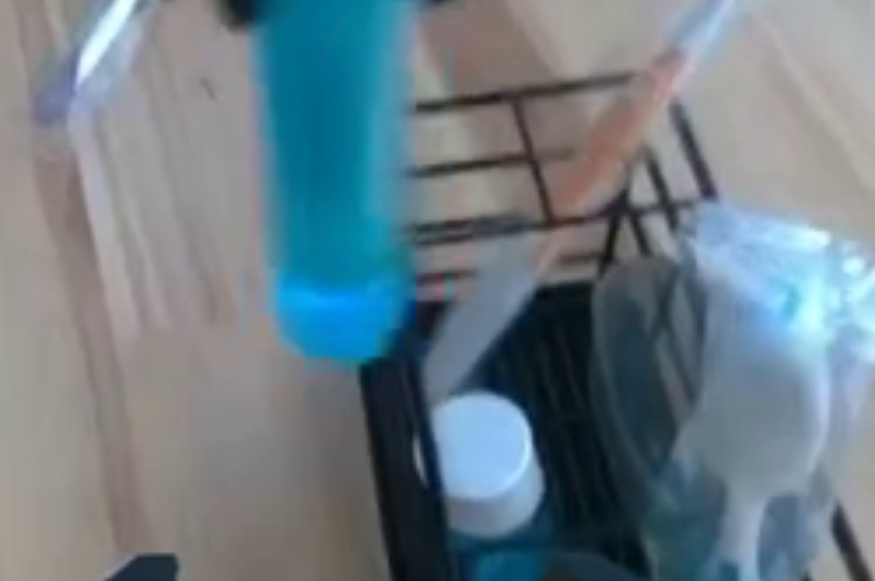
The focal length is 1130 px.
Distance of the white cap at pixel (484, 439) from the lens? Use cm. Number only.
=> 21.7
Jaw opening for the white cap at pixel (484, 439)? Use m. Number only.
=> 0.017
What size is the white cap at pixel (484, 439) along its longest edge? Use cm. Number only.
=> 2.8
